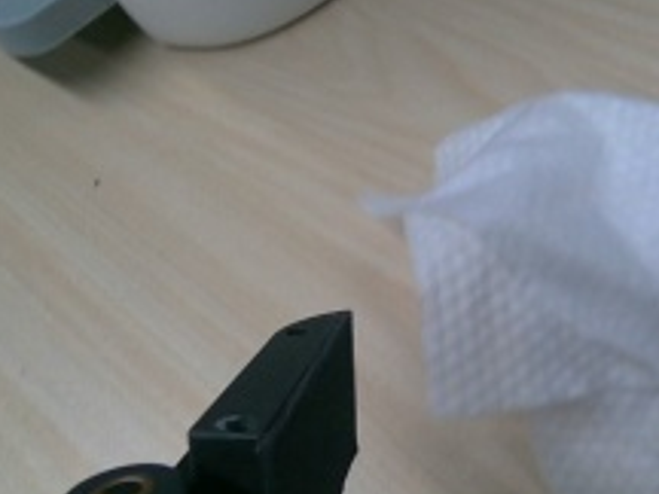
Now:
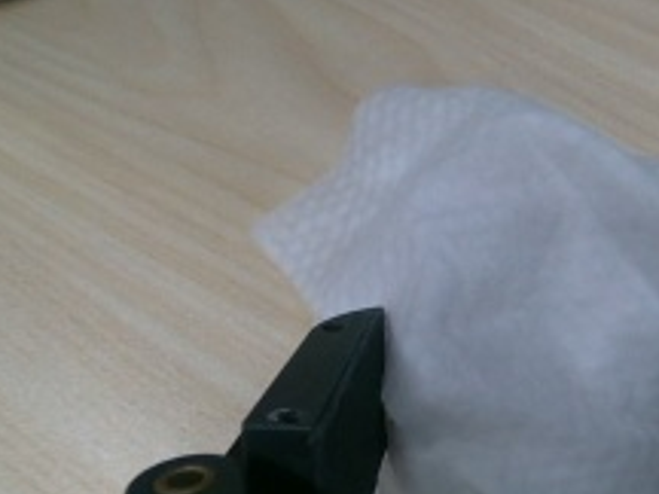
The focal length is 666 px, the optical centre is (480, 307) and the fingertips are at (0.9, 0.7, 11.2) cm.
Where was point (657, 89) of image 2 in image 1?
out of view
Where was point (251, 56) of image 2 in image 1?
[414, 72]
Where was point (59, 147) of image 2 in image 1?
[283, 132]
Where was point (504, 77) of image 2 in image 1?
[590, 83]
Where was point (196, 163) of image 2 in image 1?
[377, 139]
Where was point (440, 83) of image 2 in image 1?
[544, 90]
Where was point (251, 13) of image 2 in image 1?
[413, 46]
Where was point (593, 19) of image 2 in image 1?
[654, 45]
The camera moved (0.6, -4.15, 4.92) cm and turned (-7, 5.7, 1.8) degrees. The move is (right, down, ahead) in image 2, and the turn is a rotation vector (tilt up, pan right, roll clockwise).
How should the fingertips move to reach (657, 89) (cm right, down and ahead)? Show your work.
In image 1: out of view, so can't triangulate
Depth ≈ 13.0 cm
Right of the camera = (x - centre x) · depth / focal length = (657 - 480) · 13.0 / 666 = 3.5 cm
Down from the camera = (y - centre y) · depth / focal length = (89 - 307) · 13.0 / 666 = -4.3 cm
From the fingertips = (right, down, depth) - fingertips = (3.5, -4.3, 13.0) - (0.9, 0.7, 11.2) = (2.6, -5.0, 1.8) cm
Is that point where the fingertips would close? no
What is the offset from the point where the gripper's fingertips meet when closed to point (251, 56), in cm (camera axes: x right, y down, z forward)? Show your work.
In image 1: (414, 72)
Lens distortion: small
Without the rotation = (414, 72) rotated by (7, -5.7, -1.8) degrees = (331, -25)
Disparity in y = -25 - 56 = -81 px
Pixels from centre = -25 - 307 = -332 px
Depth = (focal length · move down - pixels from centre · move ahead) / disparity = (666 · (-4.15) - (-332) · 4.92) / (-81) = (-2763.9 - (-1633.44)) / (-81) = -1130.46 / (-81) = 14.0 cm
Right of the camera = (x - centre x) · depth / focal length = (251 - 480) · 14.0 / 666 = -4.8 cm
Down from the camera = (y - centre y) · depth / focal length = (56 - 307) · 14.0 / 666 = -5.3 cm
From the fingertips = (right, down, depth) - fingertips = (-4.8, -5.3, 14.0) - (0.9, 0.7, 11.2) = (-5.7, -6.0, 2.8) cm
Is that point where the fingertips would close? no
